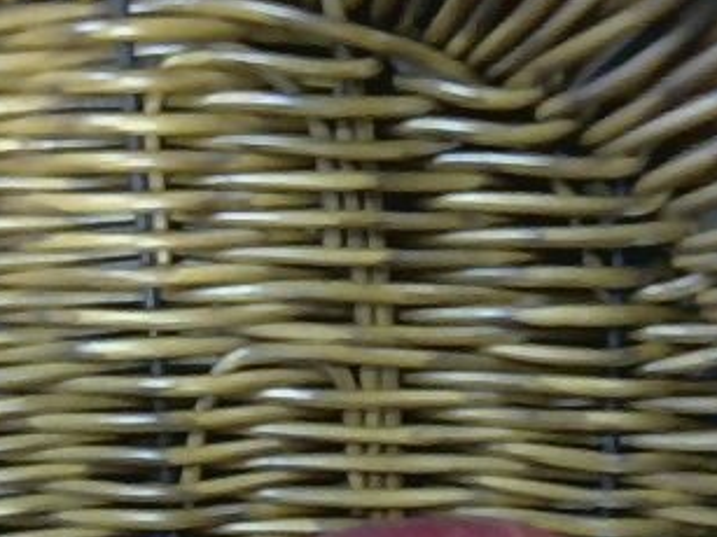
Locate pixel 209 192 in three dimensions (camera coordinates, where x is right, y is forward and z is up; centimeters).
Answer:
(-2.4, 17.9, 1.2)

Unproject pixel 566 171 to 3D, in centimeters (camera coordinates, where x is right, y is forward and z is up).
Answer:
(3.4, 17.9, 1.6)

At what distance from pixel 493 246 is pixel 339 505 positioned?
52 millimetres

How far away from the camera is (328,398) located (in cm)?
18.3

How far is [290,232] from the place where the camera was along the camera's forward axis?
0.595 feet

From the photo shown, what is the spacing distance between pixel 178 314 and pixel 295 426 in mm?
27

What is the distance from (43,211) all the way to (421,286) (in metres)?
0.063

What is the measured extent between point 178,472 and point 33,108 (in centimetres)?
6.5

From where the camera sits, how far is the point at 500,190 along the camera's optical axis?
0.181m

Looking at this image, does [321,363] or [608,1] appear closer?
[608,1]

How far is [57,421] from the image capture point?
18.4 cm

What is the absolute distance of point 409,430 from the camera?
0.183 m

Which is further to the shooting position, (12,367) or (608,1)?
(12,367)

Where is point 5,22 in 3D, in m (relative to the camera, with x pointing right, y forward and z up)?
(-0.055, 0.175, 0.038)

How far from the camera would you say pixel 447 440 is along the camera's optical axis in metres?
0.184

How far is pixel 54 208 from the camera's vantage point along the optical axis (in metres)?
0.181

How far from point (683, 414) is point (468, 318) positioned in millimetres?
40

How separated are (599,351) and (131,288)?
7.9 cm

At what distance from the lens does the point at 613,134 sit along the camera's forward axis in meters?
0.176

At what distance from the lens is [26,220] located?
7.09 inches
